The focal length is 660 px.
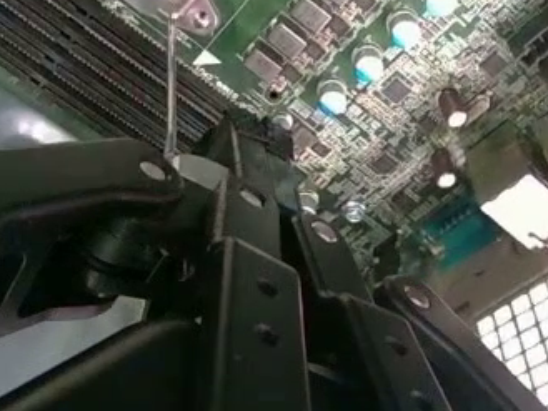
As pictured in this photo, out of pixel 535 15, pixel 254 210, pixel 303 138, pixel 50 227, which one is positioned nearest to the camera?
pixel 50 227

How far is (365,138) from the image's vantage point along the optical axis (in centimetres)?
21.5

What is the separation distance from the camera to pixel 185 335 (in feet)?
0.277

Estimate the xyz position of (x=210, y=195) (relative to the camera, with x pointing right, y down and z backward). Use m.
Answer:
(-0.012, -0.002, -0.120)

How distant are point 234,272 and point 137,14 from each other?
12.6cm

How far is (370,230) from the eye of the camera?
0.238m

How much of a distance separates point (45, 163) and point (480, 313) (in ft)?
0.506

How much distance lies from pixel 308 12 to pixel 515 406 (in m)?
0.118

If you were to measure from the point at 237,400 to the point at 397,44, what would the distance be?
139 millimetres

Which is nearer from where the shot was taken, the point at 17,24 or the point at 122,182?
the point at 122,182

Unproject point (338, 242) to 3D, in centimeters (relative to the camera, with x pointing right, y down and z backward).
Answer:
(1.2, 0.7, -12.6)

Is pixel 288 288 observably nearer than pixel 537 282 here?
Yes

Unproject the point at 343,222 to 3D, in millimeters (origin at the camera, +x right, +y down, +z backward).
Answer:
(24, 6, -237)

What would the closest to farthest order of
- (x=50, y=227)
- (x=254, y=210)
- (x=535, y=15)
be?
(x=50, y=227) → (x=254, y=210) → (x=535, y=15)

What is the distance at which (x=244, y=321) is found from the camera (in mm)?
82

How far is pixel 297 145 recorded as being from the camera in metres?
0.216

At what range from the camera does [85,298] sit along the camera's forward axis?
105 millimetres

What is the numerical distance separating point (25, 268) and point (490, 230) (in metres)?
0.165

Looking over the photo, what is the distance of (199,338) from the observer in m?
0.083

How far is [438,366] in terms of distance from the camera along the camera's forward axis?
0.109 meters

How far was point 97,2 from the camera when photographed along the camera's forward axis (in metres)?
0.190

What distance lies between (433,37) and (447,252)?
75 millimetres

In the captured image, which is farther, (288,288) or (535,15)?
(535,15)
